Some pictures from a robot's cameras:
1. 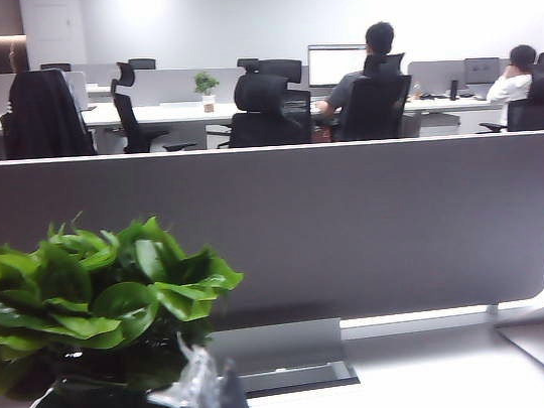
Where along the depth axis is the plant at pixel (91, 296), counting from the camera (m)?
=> 0.382 meters.
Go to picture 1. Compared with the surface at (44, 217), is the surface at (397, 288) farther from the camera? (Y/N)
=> Y.
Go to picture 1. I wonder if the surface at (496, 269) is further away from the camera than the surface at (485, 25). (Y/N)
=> N.
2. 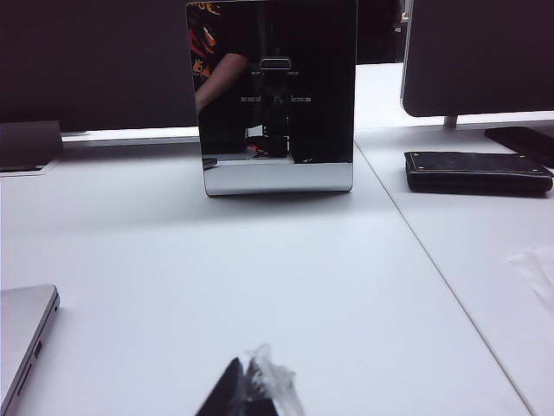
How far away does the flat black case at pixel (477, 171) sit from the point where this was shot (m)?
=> 0.514 meters.
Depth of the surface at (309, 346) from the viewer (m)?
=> 0.298 meters.
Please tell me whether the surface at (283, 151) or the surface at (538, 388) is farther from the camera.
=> The surface at (283, 151).
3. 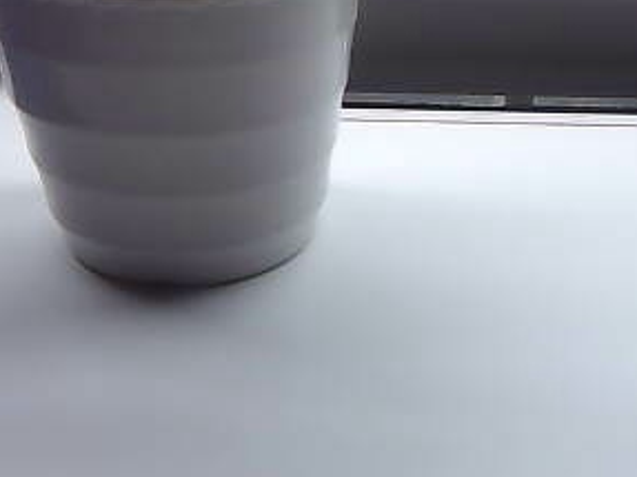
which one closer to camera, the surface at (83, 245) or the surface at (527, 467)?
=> The surface at (527, 467).
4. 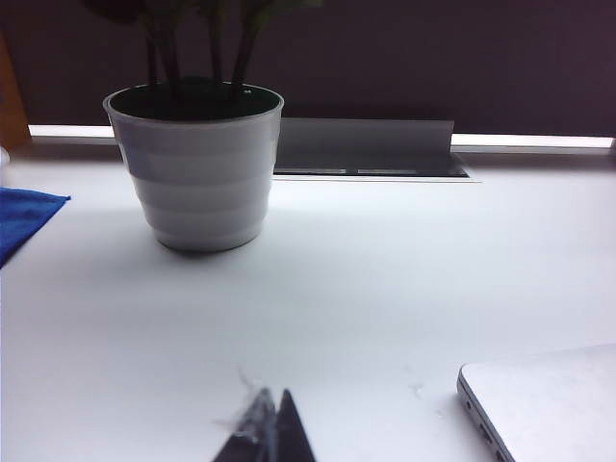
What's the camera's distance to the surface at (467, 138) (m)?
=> 0.730 meters.
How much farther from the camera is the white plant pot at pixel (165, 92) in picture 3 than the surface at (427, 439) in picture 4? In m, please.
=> 0.122 meters.
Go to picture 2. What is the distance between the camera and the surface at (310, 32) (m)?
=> 0.456 meters.
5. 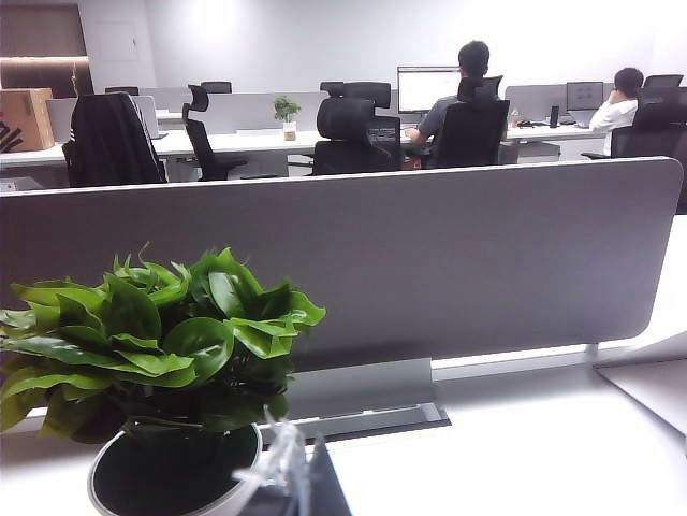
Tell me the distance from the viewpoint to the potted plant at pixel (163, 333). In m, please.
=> 0.381 meters.
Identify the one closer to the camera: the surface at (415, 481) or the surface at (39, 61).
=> The surface at (415, 481).
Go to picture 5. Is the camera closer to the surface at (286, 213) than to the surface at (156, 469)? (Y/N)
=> N.
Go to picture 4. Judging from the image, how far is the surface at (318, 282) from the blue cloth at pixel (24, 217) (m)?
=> 0.334 meters.
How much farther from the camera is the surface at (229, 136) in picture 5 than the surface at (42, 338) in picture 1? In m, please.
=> 3.718 meters.
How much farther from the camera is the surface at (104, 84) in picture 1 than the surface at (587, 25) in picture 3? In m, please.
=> 4.331 meters.
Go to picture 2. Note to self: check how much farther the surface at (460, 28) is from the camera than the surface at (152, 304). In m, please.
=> 0.333 meters.
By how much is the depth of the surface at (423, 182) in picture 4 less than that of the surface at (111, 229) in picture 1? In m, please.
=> 0.093 meters.
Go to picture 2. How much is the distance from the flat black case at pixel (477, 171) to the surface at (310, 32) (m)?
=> 0.276 meters.
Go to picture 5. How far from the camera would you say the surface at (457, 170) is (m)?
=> 0.710 meters.
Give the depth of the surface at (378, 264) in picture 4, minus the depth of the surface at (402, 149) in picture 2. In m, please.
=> -0.241 meters.
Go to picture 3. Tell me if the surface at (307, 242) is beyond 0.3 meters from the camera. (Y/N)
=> Y.
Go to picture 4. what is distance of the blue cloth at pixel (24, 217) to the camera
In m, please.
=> 0.476 meters.
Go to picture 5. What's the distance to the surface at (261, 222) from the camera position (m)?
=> 0.688 meters.
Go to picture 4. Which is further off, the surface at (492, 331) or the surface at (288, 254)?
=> The surface at (288, 254).
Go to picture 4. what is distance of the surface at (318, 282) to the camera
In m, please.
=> 0.397 meters.
